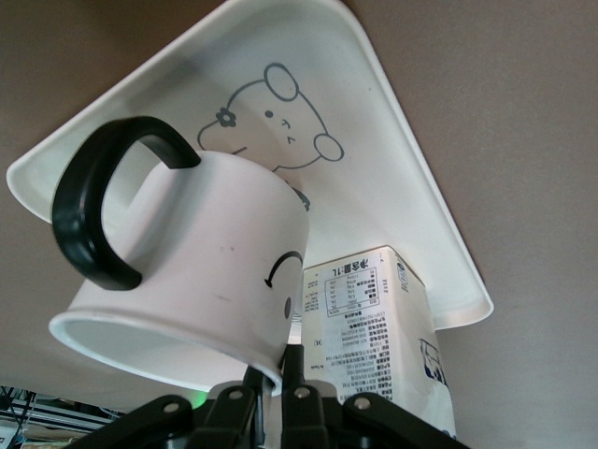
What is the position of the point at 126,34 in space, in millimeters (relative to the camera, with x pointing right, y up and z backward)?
(-69, 77, -142)

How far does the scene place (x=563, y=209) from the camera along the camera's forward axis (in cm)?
20.8

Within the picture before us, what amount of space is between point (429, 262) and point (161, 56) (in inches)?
8.22

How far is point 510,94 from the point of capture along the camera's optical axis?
15.3cm

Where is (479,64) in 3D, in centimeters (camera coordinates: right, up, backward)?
(7.1, 6.6, -14.4)

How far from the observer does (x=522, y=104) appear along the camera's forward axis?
0.514 feet

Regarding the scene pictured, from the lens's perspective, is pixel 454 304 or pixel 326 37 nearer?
pixel 326 37

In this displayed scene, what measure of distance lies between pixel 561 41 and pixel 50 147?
235 millimetres

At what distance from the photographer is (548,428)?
73.1 cm

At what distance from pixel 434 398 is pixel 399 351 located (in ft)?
0.11

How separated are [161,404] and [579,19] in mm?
192

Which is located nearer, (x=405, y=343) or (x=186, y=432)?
(x=186, y=432)

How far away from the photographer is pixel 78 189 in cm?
9.3

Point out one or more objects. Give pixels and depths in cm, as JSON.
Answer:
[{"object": "rabbit drawing", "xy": [281, 116], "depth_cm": 16.7}]

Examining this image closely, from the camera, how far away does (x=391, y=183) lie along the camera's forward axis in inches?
7.76

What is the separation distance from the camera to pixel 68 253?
96mm

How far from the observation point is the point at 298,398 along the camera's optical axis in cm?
11.5

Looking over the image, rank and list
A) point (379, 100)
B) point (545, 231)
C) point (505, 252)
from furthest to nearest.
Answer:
point (505, 252)
point (545, 231)
point (379, 100)
